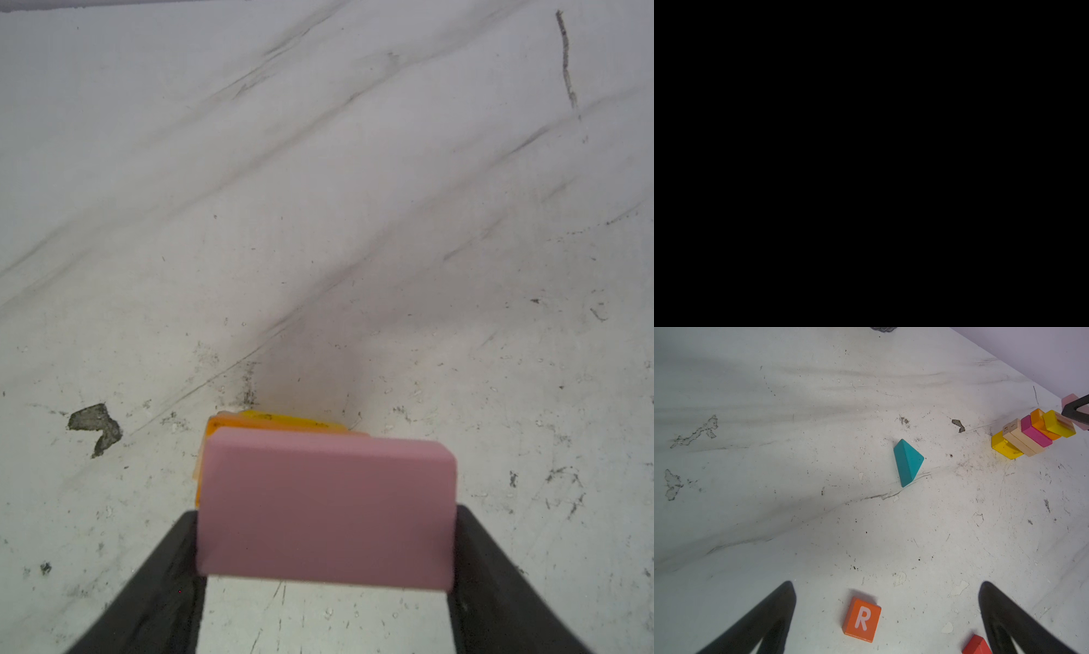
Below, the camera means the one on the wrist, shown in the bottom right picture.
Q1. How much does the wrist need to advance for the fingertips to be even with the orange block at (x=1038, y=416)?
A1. about 26.1 centimetres

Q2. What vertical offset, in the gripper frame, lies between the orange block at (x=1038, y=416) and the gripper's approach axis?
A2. up: 5.0 centimetres

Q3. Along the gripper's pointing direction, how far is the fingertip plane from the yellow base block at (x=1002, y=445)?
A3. about 29.7 centimetres

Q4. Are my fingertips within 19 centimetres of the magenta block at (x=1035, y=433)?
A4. no

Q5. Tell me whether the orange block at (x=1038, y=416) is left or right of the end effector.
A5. right

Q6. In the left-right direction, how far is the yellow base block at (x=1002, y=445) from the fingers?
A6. right: 23.1 centimetres

